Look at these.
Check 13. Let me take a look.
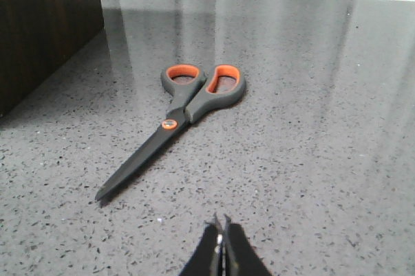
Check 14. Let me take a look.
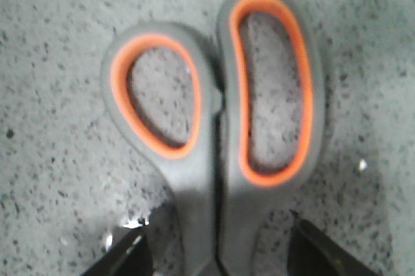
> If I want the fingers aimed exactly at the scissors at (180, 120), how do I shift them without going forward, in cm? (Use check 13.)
Shift 3.2 centimeters left and 0.9 centimeters up.
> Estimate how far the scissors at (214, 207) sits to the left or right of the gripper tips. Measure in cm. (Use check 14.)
That's 0.4 centimeters left.
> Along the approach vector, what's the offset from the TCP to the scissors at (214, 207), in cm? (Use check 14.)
I'd say 0.5 centimeters.
